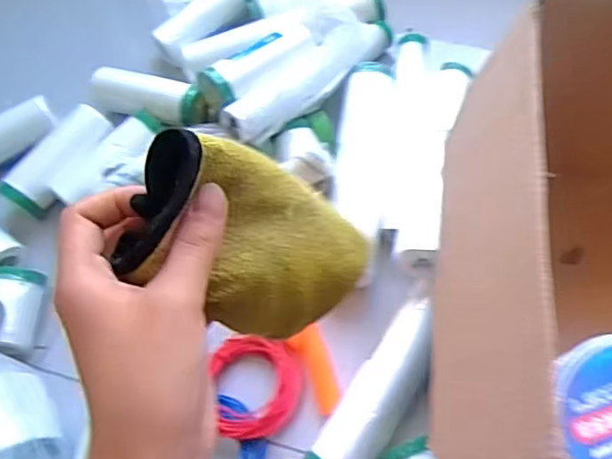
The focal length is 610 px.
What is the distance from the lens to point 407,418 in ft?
2.301

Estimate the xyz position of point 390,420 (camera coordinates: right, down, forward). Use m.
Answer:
(0.094, 0.206, 0.685)

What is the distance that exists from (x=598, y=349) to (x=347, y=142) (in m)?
0.470

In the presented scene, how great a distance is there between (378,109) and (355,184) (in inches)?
4.51

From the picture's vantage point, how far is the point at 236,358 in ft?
2.525

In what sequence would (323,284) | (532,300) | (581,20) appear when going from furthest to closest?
(581,20) → (532,300) → (323,284)

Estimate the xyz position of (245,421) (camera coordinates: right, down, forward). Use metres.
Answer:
(-0.067, 0.216, 0.734)

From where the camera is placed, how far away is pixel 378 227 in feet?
2.612

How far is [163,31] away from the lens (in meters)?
0.979

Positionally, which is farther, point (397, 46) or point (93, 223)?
point (397, 46)

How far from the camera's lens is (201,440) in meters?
0.250

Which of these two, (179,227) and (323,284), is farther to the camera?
(323,284)

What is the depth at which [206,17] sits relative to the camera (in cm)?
97.6

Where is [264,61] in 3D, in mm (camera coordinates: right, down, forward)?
(-59, -239, 859)

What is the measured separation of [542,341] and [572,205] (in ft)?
1.362

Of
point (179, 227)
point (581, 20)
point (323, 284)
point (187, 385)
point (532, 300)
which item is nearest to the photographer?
point (187, 385)

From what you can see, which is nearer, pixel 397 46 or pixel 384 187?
pixel 384 187

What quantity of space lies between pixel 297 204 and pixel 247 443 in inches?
19.85

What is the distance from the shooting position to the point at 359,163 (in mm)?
815

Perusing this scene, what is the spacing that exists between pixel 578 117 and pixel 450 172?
22.0cm

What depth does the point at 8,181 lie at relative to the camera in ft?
2.946

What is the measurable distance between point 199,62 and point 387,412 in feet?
1.840

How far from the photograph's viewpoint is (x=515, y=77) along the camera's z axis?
51.4 centimetres
